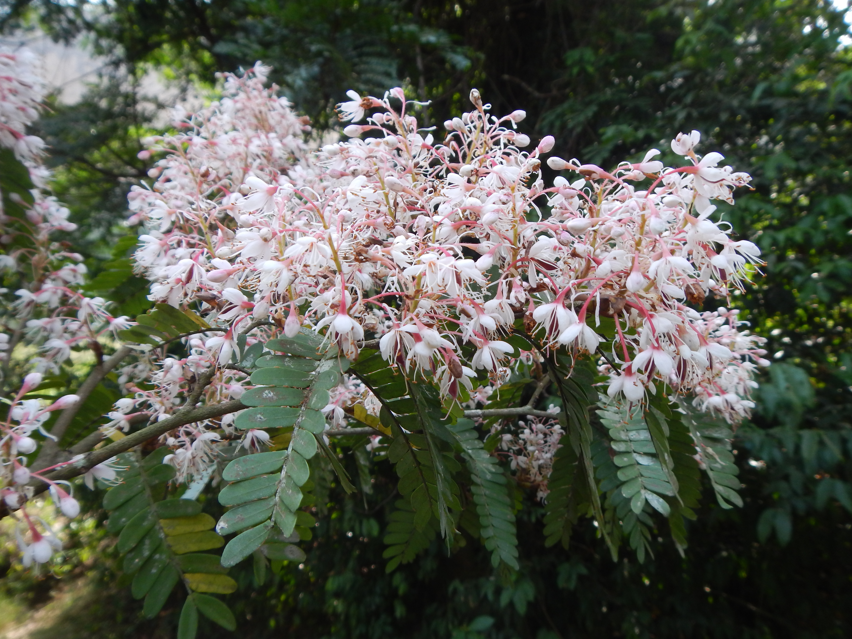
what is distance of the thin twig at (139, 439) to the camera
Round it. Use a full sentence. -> Looking through the camera, the thin twig at (139, 439) is about 29 centimetres away.
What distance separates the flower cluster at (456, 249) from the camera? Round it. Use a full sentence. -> The camera is separated from the flower cluster at (456, 249) by 27 centimetres.
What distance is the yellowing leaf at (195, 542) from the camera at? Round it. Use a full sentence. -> The estimated depth of the yellowing leaf at (195, 542) from the camera is 31 centimetres.
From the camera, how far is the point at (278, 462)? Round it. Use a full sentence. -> The distance from the camera to the point at (278, 462) is 26 centimetres.
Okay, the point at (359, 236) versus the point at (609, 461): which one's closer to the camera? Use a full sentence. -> Comparing the point at (359, 236) with the point at (609, 461), the nearer to the camera is the point at (359, 236).
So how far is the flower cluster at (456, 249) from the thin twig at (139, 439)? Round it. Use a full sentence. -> The vector from the flower cluster at (456, 249) to the thin twig at (139, 439) has a length of 19 centimetres.
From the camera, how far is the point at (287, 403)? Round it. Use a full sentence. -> The range from the camera to the point at (287, 403) is 27 centimetres.
